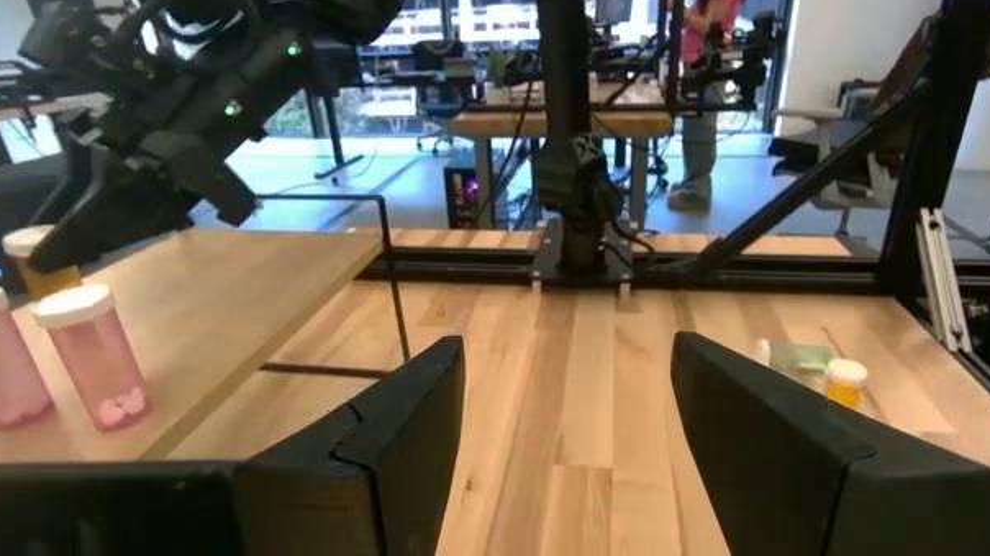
Input: If the gripper drifted off the pink bottle at pixel (74, 312) and ended up over the round white cap at pixel (846, 369), which way did it drift, right or left?
Output: Right
Input: When listing objects in order starting from the image's right edge, does the round white cap at pixel (846, 369) come before or after the gripper?
Output: Before
Input: If a vertical line through the gripper splits the frame and I delete the piece holding the pink bottle at pixel (74, 312), is it the left or right piece that gets deleted?
Output: Left
